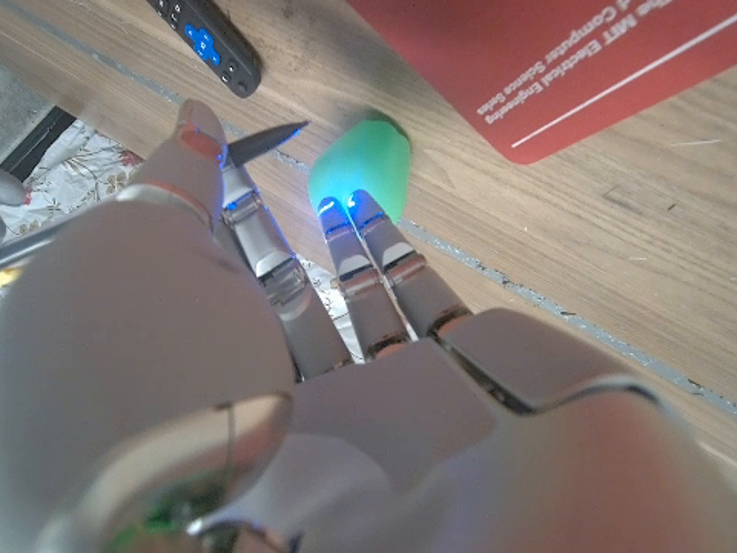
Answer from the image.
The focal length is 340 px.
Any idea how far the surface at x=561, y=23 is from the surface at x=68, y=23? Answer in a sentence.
distance from the surface at x=561, y=23 to the surface at x=68, y=23 is roughly 48.6 cm

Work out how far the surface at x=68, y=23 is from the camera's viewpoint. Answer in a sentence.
The surface at x=68, y=23 sits 34.5 cm from the camera.

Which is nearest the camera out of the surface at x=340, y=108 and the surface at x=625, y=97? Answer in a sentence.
Of the surface at x=340, y=108 and the surface at x=625, y=97, the lower depth value goes to the surface at x=625, y=97.

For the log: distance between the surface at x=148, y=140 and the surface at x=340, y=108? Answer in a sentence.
The 3D distance between the surface at x=148, y=140 and the surface at x=340, y=108 comes to 42.8 cm.

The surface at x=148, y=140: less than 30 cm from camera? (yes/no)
no

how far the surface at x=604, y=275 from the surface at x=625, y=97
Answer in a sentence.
As the crow flies, the surface at x=604, y=275 to the surface at x=625, y=97 is 16.9 cm.

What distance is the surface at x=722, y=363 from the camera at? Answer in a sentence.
Looking through the camera, the surface at x=722, y=363 is about 28.9 cm away.

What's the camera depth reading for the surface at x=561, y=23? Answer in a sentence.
The surface at x=561, y=23 lies at roughly 12.3 cm from the camera.

